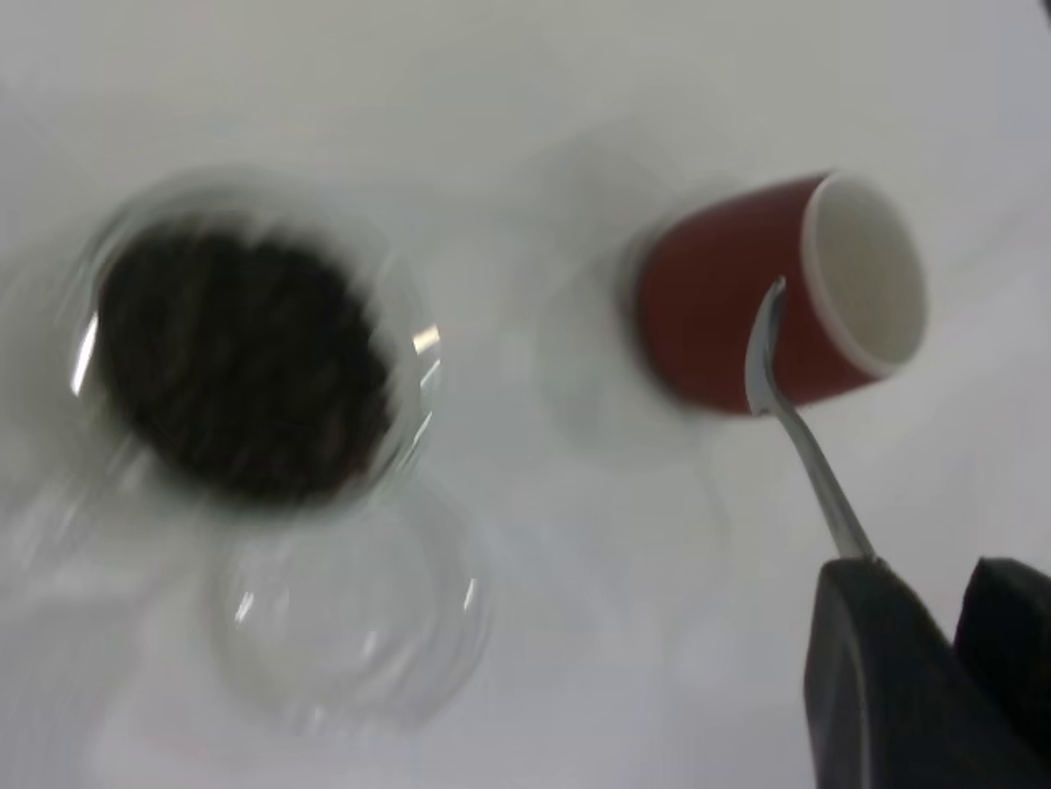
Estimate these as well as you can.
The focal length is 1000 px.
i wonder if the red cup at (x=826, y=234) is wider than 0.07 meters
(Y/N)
Y
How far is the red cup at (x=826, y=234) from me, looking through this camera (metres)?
0.379 meters
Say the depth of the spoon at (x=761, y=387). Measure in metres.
0.383 meters
